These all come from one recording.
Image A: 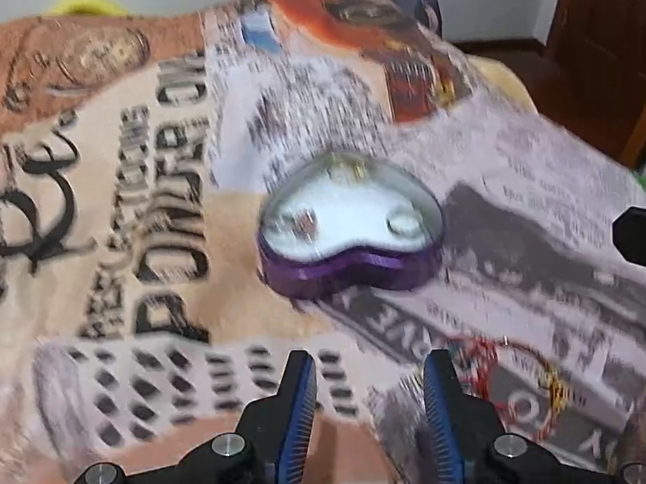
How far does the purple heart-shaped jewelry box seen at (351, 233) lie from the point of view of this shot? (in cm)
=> 23.3
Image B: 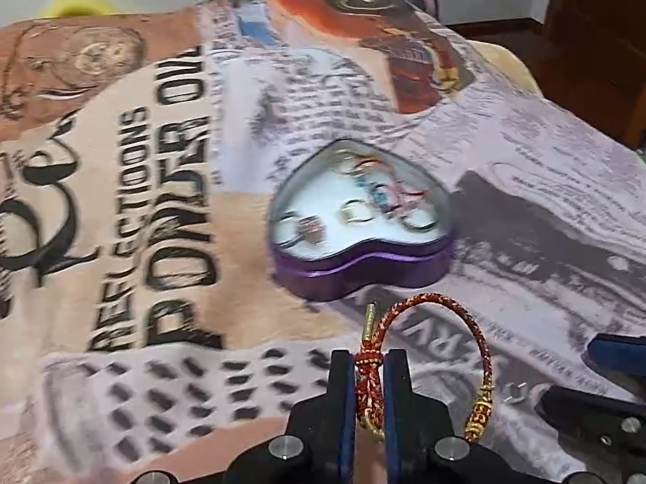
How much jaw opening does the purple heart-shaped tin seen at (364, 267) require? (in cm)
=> 10.0
